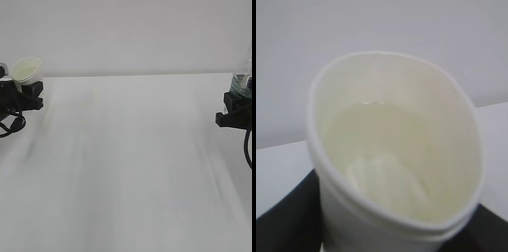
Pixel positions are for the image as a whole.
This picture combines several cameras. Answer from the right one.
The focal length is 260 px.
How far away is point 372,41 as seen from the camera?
0.26 meters

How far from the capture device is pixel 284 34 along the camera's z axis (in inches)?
9.11

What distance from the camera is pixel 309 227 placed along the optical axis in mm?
88

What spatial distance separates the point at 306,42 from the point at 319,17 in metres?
0.03

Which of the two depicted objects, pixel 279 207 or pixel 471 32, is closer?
pixel 279 207

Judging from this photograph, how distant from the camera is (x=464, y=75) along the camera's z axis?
330mm

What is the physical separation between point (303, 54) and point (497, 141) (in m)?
0.23

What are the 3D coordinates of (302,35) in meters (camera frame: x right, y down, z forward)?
(-0.075, -0.084, 0.237)

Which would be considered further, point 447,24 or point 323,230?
point 447,24

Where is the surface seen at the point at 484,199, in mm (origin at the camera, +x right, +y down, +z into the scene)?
(89, 64, 232)

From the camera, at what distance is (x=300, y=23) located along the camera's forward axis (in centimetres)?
23.0

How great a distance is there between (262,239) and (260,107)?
0.23 metres

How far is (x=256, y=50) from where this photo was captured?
0.23 m

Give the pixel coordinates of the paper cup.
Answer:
(396, 158)

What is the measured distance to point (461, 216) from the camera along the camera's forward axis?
0.08 metres

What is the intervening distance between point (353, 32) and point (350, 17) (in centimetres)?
1.4

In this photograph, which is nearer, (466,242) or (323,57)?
(466,242)

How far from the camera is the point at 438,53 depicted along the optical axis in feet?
0.97
